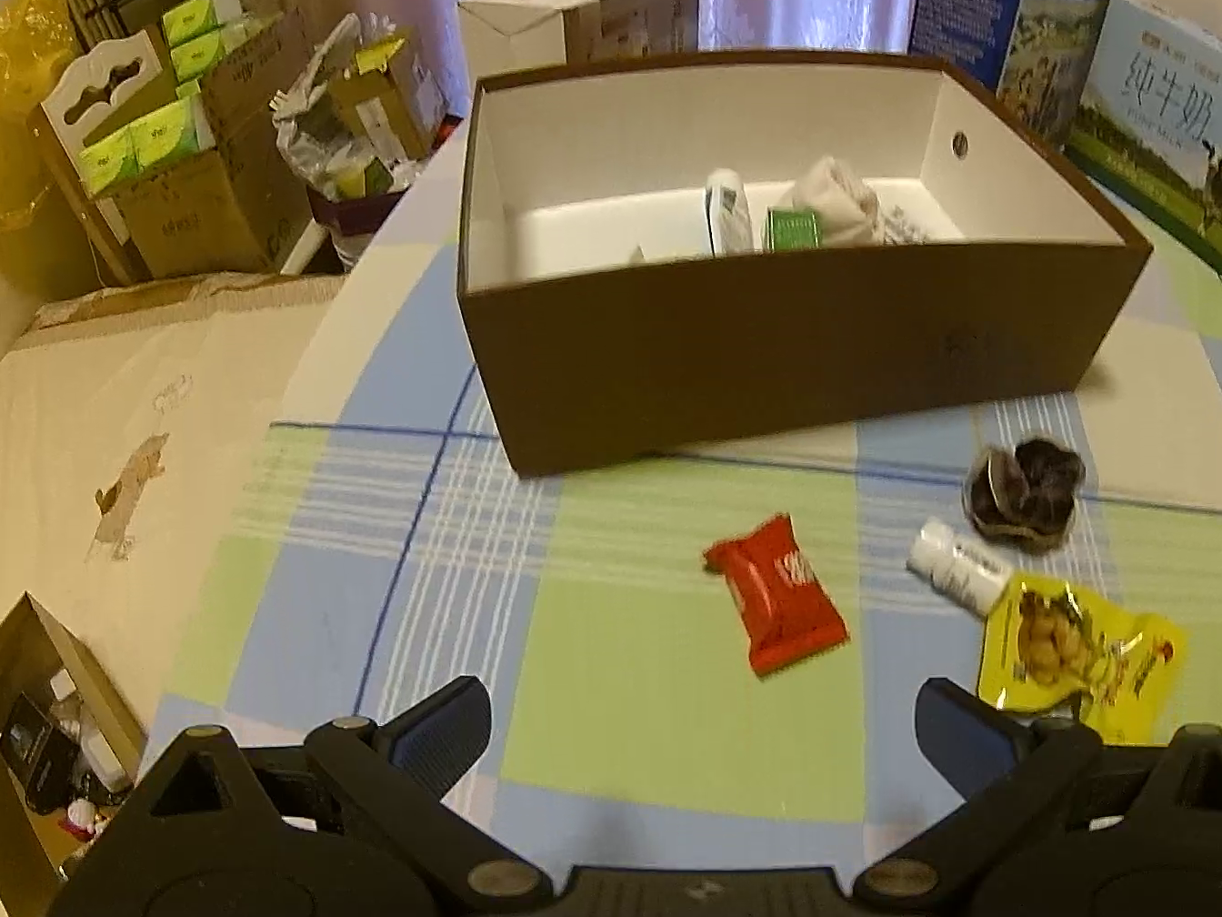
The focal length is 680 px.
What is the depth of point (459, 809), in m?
0.24
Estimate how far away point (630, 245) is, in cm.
43.0
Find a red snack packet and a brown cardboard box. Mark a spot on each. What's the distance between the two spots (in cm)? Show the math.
Red snack packet: pixel (790, 618), depth ≈ 27.6 cm
Brown cardboard box: pixel (603, 359), depth ≈ 27.5 cm
Offset across the image ≈ 13.2 cm
Depth offset = 27.6 − 27.5 = 0.1 cm
Total distance = √(offset across the image² + depth offset²) = √(13.2² + 0.1²) = 13.2 cm
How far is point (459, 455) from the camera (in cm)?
33.9
